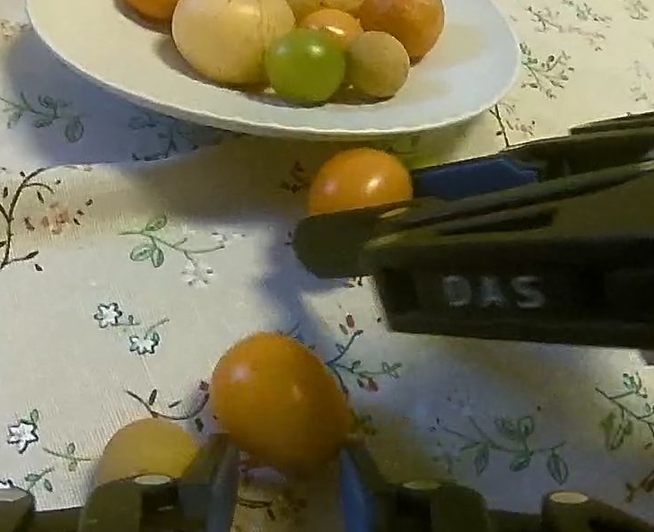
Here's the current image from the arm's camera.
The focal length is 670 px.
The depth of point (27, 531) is 85mm.
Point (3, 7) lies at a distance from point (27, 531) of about 307mm.
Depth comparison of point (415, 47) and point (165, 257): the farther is point (415, 47).
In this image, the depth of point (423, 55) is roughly 282mm.
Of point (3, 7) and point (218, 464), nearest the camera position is point (218, 464).
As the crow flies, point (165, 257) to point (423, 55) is 148mm.
